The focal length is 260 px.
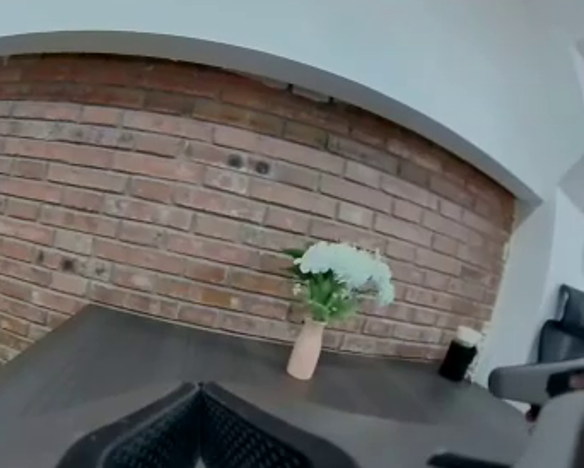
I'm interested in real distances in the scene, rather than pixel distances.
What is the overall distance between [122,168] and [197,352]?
18.95 inches

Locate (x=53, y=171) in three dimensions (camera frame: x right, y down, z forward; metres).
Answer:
(-0.590, -0.181, 0.466)

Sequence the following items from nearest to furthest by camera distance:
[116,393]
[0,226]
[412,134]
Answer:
[116,393] → [0,226] → [412,134]

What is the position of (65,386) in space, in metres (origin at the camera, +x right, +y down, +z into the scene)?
(-0.293, 0.217, 0.225)

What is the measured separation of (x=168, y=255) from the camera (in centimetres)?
57.8

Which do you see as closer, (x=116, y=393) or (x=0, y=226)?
(x=116, y=393)

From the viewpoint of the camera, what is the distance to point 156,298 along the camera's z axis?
1.867 ft

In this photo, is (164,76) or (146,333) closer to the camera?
(146,333)

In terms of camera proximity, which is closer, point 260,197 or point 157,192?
point 157,192

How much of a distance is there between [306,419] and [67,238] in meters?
0.676

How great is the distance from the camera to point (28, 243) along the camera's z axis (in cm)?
44.1

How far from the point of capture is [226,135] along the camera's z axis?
62.0 cm

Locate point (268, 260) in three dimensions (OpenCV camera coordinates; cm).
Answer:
(-5.7, 6.7, 66.5)

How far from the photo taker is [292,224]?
0.683 m

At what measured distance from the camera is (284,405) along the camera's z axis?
1.315ft

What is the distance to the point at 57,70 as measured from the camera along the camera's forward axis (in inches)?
17.82

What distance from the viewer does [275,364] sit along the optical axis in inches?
21.33

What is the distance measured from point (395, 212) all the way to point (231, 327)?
566 mm

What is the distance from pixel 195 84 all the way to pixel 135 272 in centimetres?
51.6

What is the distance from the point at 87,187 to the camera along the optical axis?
0.502 metres

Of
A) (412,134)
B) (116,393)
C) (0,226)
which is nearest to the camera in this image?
(116,393)

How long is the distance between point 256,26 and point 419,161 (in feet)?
1.956

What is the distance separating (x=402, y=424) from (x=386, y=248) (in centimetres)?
46.4
